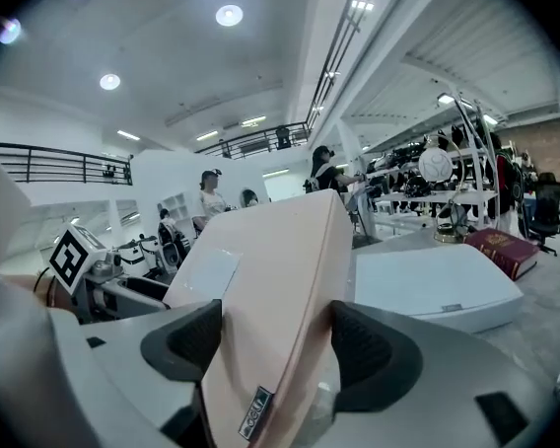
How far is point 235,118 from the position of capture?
641.7 cm

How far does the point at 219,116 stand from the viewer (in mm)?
5893

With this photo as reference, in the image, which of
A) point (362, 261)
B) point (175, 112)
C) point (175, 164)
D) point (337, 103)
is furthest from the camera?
point (175, 112)

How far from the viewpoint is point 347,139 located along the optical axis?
2.47 m

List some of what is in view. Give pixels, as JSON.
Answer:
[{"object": "pink box", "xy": [263, 282]}]

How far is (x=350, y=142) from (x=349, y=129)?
0.917 feet

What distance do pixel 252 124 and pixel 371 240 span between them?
7.68 meters

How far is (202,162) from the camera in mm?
3323

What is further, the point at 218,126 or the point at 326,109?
the point at 218,126

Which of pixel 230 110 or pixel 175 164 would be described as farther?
pixel 230 110

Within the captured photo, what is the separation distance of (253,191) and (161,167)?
2.69m

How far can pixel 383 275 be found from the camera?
0.27 meters

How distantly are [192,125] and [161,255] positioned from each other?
6209 millimetres

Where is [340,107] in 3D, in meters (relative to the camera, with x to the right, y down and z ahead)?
(1.100, -2.114, 2.212)

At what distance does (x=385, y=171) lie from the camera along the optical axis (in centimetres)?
186.2

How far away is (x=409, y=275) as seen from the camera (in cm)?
23.4

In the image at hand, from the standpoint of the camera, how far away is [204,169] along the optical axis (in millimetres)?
3342

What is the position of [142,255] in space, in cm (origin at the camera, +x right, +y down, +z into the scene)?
(-328.5, 71.9, 273.5)
